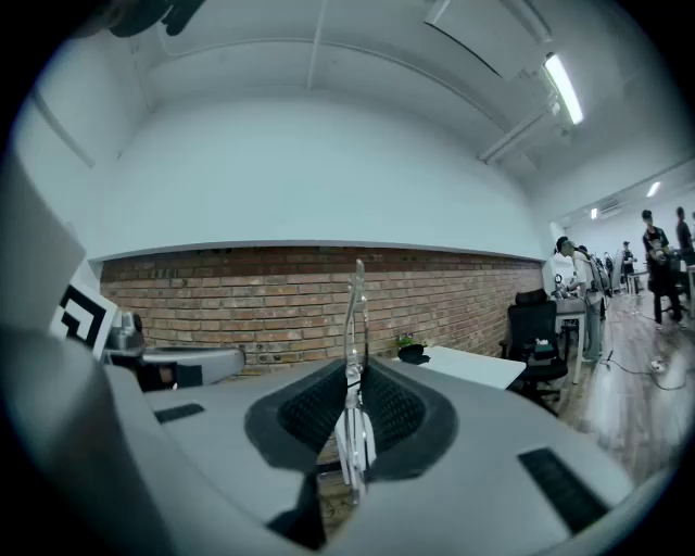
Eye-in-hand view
Camera distance of the point at (240, 196)?
[A] 71 cm
[B] 131 cm
A

How far from the camera would you say the point at (453, 336) is?
[A] 167 cm
[B] 71 cm
[C] 109 cm
C

Relative to the camera, is the point at (393, 250) nearer than the point at (303, 185)?
[A] No
[B] Yes
A

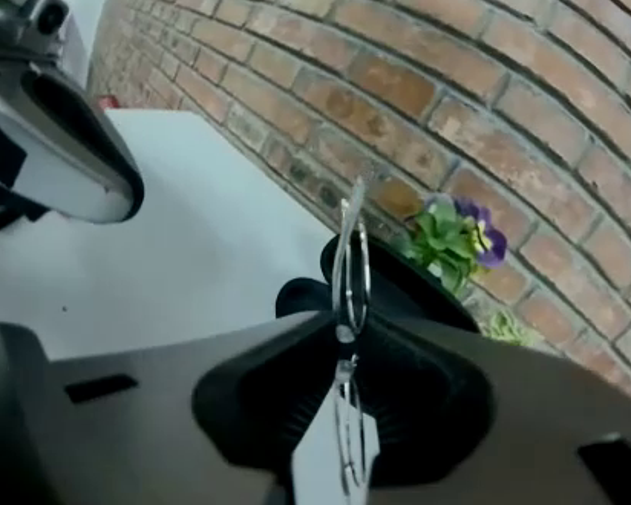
Camera distance of the case seen at (385, 276)?
[A] 40 cm
[B] 20 cm
[C] 10 cm
[D] 5 cm
B

How far from the camera would you say the point at (464, 138) is?
[A] 12 cm
[B] 20 cm
B

Relative to the camera, is the point at (299, 80) nearer than the point at (248, 306)?
[A] Yes
[B] No
B

